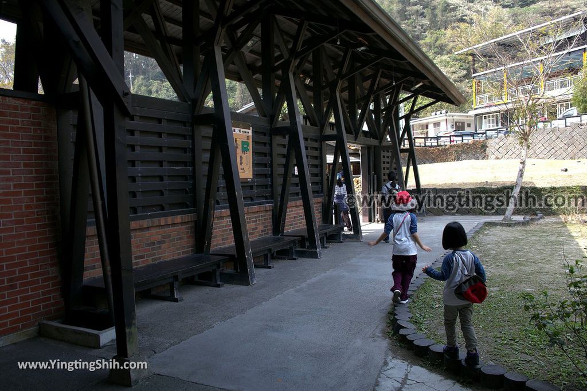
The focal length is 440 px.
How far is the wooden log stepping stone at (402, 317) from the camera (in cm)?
491.0
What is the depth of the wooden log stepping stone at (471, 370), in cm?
366.0
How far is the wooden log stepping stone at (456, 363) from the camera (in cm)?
381.0
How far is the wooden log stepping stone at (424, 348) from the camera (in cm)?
414.5
